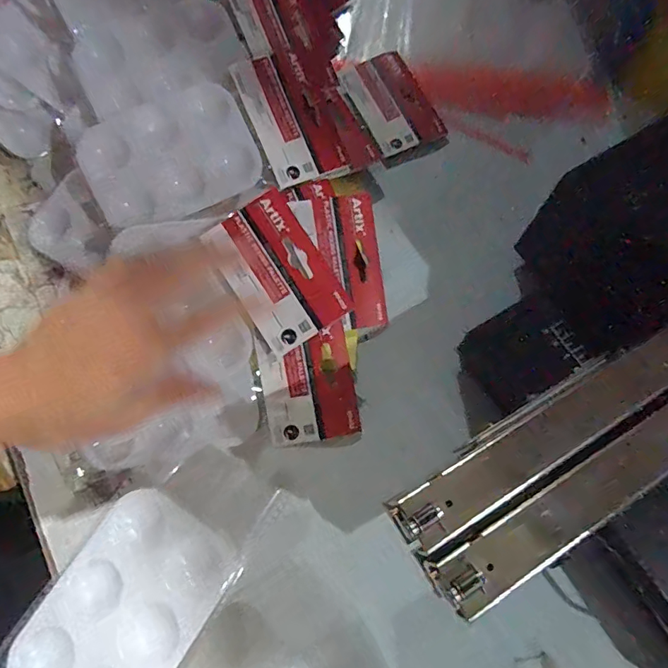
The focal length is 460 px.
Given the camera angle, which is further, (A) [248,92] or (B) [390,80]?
(B) [390,80]

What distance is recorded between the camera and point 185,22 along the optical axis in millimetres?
353

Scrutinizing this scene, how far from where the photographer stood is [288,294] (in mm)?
319

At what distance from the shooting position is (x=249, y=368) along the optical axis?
12.30 inches

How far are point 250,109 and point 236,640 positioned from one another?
1.221ft

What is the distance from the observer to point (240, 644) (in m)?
0.291

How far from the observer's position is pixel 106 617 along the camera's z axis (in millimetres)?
268

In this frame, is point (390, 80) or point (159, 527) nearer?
point (159, 527)

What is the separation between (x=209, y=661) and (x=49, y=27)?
0.472 metres

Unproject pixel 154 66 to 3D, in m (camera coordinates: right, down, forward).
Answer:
(-0.137, -0.204, 0.353)

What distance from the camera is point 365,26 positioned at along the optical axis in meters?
0.456

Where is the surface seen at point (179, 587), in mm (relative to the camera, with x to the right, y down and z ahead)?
(-91, 150, 273)

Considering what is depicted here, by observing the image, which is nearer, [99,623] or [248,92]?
[99,623]

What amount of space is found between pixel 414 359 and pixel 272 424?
4.58 inches

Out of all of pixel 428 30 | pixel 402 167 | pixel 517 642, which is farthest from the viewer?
pixel 428 30

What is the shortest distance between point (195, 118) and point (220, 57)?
52 mm

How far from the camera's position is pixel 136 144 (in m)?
0.346

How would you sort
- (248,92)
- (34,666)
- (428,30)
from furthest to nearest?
(428,30) > (248,92) > (34,666)

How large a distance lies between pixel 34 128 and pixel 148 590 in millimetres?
381

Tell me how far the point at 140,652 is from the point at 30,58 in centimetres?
43.9

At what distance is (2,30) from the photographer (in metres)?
0.368

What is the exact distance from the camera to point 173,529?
28.5 cm

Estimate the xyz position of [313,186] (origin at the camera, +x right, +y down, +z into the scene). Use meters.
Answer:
(-0.017, -0.117, 0.368)
